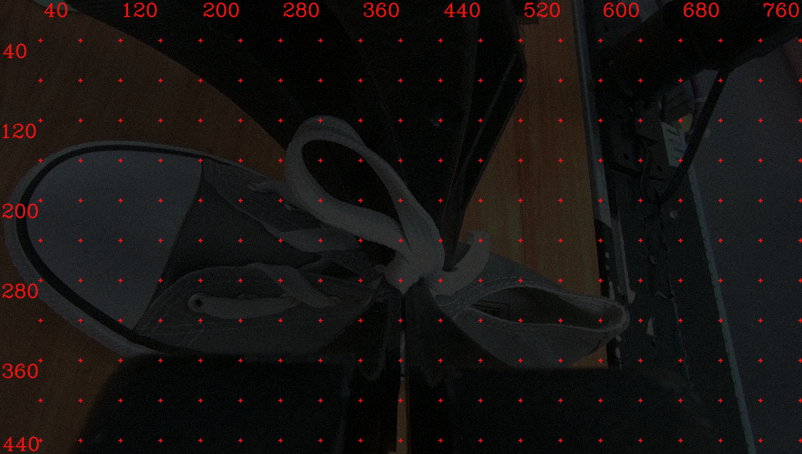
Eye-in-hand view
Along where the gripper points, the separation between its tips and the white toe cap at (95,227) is 0.010 m.
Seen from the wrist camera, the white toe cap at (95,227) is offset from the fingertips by 0.109 m to the left.
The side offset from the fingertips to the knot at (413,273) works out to 0.003 m to the right.
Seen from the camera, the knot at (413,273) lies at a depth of 0.124 m.
